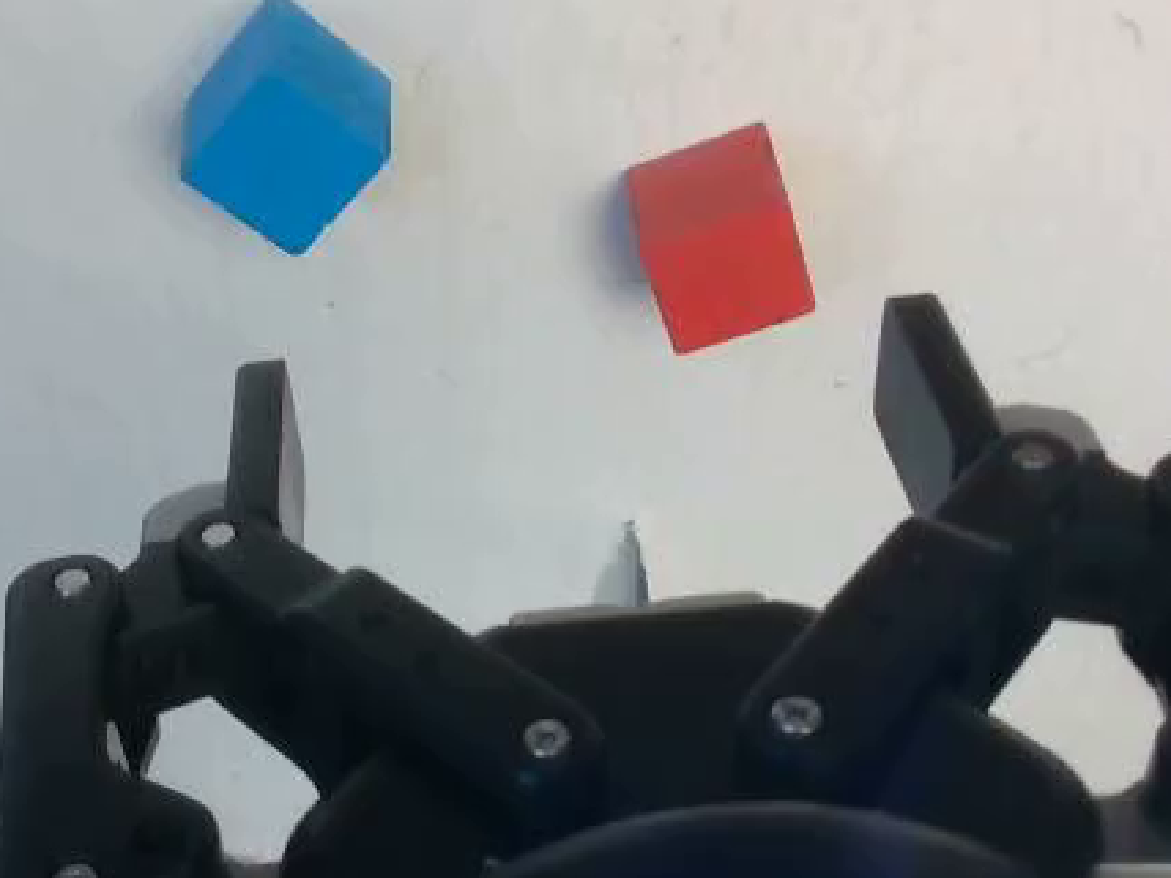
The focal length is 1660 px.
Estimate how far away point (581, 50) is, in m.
0.552
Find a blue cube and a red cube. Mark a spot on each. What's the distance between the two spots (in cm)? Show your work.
Blue cube: at (288, 121), depth: about 51.5 cm
Red cube: at (718, 239), depth: about 54.6 cm
Difference across the image: about 14.2 cm
Depth difference = 54.6 - 51.5 = 3.1 cm
Total distance = sqrt(difference across the image^2 + depth difference^2) = sqrt(14.2^2 + 3.1^2) = 14.5 cm
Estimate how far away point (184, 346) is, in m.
0.639
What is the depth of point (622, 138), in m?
0.574
